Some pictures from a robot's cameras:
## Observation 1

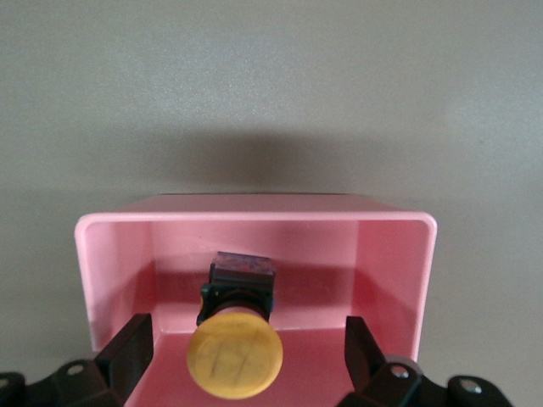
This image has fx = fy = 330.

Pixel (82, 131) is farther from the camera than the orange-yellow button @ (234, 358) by 5.2 centimeters.
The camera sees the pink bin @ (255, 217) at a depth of 13.1 centimeters.
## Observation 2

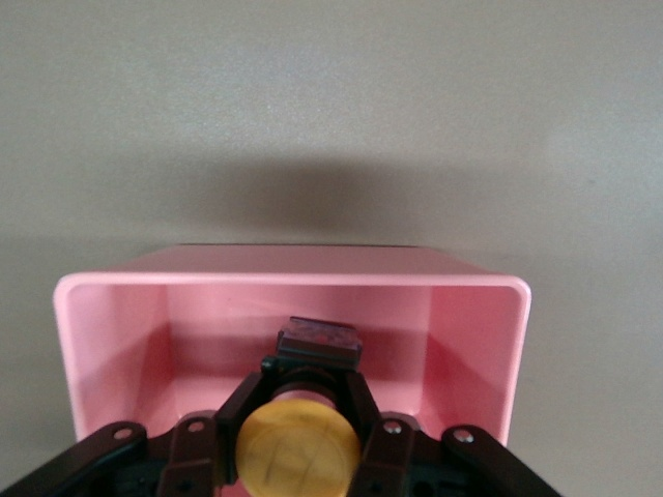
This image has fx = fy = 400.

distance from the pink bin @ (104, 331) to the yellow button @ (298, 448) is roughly 7.5 centimeters
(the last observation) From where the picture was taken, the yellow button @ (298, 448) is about 11.5 centimeters away.
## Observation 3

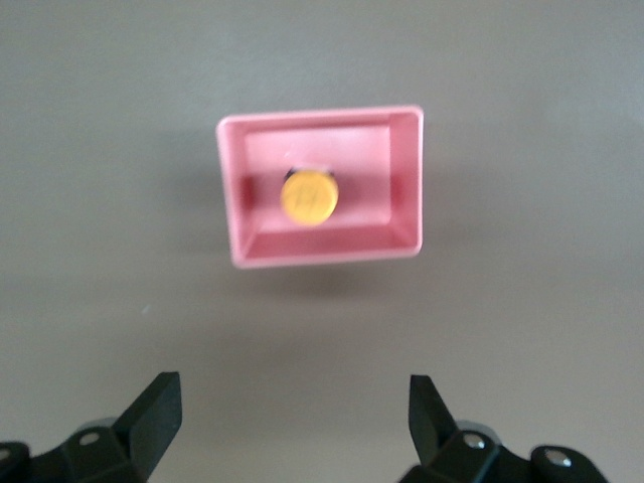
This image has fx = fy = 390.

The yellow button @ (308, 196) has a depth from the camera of 27.5 centimeters.
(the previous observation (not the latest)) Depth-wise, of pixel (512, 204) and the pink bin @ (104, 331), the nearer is the pink bin @ (104, 331).
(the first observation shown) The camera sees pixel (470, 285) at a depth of 22.9 centimeters.
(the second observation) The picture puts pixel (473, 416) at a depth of 16.0 centimeters.
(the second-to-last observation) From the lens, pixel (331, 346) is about 15.5 centimeters away.
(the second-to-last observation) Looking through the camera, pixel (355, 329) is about 18.6 centimeters away.
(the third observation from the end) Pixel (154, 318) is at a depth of 20.3 centimeters.
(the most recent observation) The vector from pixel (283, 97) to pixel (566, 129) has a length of 26.0 centimeters.
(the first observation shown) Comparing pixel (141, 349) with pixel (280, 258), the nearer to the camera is pixel (141, 349).
